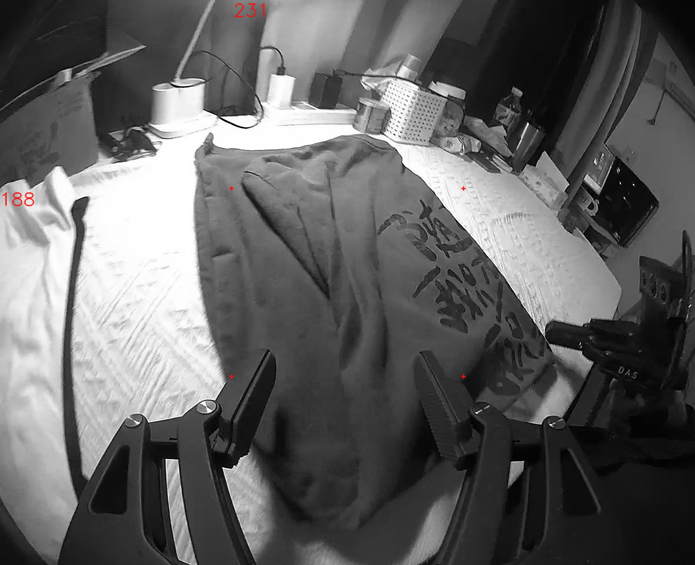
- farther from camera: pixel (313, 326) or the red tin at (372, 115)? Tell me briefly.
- Probably the red tin at (372, 115).
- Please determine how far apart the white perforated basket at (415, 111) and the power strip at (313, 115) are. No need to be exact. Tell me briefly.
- That's roughly 18 cm.
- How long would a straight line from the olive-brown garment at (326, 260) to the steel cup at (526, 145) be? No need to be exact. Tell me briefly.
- I get 70 cm.
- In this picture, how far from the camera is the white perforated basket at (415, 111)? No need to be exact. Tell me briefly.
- 39 cm or so.
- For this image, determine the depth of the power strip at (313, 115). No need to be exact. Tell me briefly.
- That's 39 cm.
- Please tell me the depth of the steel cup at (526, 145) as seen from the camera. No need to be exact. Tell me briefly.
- 52 cm, roughly.
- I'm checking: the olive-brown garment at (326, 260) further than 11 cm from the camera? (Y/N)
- Y
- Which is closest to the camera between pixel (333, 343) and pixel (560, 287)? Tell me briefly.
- Pixel (333, 343) is the nearer one.
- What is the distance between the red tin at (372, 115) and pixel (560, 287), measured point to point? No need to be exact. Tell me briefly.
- That's roughly 42 cm.
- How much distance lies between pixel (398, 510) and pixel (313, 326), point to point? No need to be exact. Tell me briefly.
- Looks like 12 cm.
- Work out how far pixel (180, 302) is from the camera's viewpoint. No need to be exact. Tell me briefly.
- About 15 cm from the camera.
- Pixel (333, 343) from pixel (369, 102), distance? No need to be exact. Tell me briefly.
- Around 44 cm.
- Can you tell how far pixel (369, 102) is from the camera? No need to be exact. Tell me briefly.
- It's 39 cm away.
